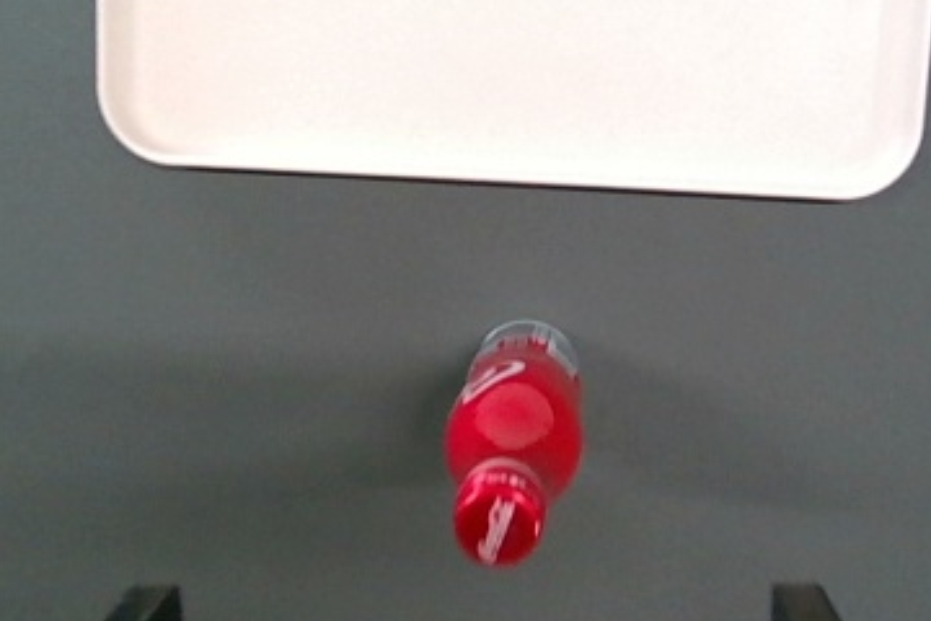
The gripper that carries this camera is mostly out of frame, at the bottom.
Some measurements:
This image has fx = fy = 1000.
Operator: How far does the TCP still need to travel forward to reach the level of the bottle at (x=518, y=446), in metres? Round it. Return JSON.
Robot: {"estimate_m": 0.18}
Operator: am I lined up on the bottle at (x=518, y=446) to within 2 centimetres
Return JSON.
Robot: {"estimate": false}
